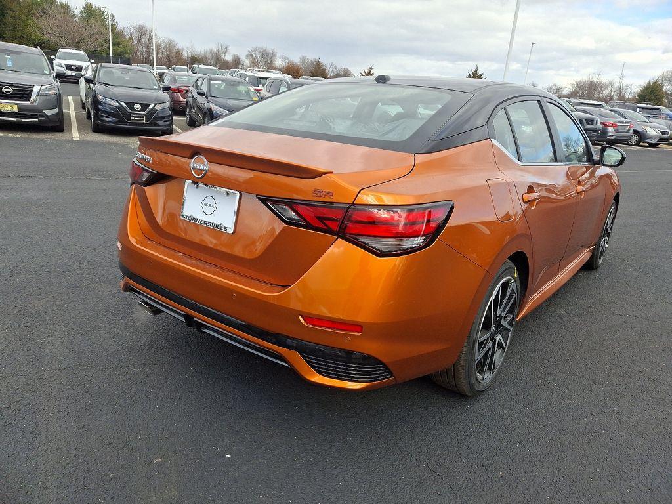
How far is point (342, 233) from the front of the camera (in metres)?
2.04

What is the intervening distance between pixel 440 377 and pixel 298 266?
3.60 ft

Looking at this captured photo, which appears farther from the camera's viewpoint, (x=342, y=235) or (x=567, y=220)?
(x=567, y=220)

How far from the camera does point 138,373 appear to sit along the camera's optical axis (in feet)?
9.41

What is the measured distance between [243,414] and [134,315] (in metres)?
1.29

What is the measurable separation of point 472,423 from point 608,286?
286cm

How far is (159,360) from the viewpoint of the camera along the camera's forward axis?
3006 mm

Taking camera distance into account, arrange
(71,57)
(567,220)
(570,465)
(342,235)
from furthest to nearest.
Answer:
(71,57) → (567,220) → (570,465) → (342,235)

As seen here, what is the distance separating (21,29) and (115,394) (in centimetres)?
6068

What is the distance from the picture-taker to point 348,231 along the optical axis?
2.03 meters

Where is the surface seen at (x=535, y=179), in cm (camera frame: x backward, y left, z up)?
(-296, -110, 40)

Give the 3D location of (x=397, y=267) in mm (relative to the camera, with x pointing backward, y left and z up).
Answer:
(-2061, -235, -59)

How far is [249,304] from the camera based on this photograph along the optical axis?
2.24m

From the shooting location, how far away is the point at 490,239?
7.98 feet

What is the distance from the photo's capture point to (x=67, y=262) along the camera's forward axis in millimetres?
4250

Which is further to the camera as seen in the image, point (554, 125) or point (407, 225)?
point (554, 125)

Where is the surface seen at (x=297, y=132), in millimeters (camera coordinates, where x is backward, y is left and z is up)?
(-2621, 187, 581)

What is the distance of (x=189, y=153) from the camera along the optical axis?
94.6 inches

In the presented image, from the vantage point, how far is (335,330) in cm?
212

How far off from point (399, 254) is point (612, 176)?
11.4 ft

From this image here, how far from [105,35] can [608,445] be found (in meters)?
74.5

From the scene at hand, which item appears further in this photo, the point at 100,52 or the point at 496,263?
the point at 100,52

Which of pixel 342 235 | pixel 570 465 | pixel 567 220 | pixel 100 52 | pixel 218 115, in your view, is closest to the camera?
pixel 342 235
